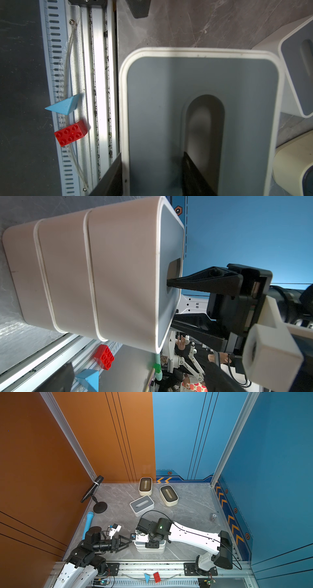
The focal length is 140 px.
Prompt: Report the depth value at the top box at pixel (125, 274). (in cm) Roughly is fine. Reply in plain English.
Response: Approximately 11 cm.

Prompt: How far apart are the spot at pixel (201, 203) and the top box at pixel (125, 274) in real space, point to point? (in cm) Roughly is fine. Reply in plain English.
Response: ~75 cm

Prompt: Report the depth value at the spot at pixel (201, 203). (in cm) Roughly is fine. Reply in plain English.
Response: About 70 cm from the camera.

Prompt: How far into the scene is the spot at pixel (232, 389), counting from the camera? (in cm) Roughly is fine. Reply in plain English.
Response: About 8 cm from the camera.

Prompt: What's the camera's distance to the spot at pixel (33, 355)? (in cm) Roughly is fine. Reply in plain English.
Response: Its depth is about 17 cm.

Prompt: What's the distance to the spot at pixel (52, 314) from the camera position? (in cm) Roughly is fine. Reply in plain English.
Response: Roughly 14 cm from the viewpoint.

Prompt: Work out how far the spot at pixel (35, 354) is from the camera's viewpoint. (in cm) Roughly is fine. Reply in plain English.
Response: It's roughly 18 cm from the lens.

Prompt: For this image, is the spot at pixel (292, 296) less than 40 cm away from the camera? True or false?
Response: True

